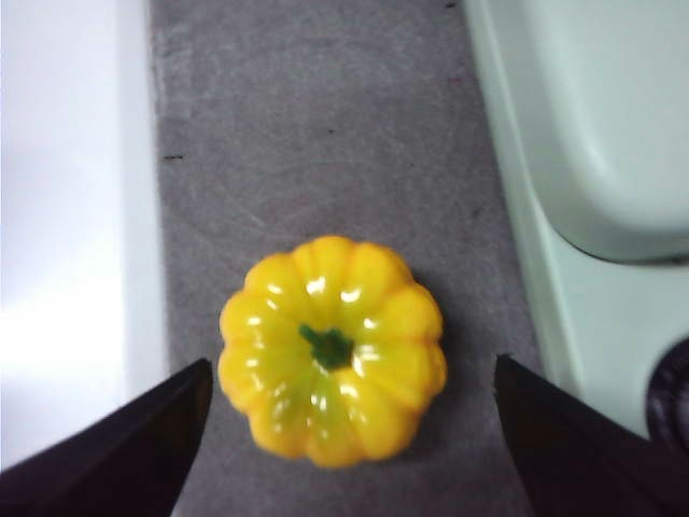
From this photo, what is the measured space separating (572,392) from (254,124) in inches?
6.91

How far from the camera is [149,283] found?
0.22m

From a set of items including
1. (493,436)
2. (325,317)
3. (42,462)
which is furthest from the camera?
(493,436)

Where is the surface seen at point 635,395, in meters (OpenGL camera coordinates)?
(0.085, -0.042, -0.147)

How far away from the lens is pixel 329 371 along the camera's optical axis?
14.7 centimetres

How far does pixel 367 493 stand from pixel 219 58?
0.21 m

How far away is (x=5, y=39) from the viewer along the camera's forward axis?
25.0 cm

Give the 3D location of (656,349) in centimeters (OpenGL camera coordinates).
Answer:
(9.3, -2.9, -15.0)

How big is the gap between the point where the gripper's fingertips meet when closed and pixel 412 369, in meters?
0.03

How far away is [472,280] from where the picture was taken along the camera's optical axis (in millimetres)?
211

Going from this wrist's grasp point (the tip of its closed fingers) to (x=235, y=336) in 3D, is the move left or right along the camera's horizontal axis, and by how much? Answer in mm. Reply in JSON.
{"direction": "left", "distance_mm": 37}

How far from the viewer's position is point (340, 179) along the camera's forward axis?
22.3cm

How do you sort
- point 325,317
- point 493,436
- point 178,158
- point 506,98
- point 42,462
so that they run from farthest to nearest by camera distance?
point 178,158 → point 493,436 → point 506,98 → point 325,317 → point 42,462

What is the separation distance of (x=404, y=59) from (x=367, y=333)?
0.15 metres

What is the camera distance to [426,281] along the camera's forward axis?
0.21 meters

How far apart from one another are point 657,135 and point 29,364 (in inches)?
9.76

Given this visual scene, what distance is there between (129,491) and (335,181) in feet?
0.52

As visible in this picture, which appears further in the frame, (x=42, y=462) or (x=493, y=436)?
(x=493, y=436)

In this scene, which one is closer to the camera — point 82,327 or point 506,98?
point 506,98

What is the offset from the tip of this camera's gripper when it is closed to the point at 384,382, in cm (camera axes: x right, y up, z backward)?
(0.8, -0.8, -2.0)

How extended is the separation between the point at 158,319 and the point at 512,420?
159 millimetres

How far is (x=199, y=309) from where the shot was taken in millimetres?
212

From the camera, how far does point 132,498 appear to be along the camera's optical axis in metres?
0.09

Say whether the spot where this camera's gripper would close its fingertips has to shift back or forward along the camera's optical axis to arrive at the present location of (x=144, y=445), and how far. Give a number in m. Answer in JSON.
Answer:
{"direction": "back", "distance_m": 0.033}

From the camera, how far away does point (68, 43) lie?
24.8 centimetres

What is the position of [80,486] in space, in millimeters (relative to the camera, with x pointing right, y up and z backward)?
(-41, -34, -73)

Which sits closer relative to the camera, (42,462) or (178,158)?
(42,462)
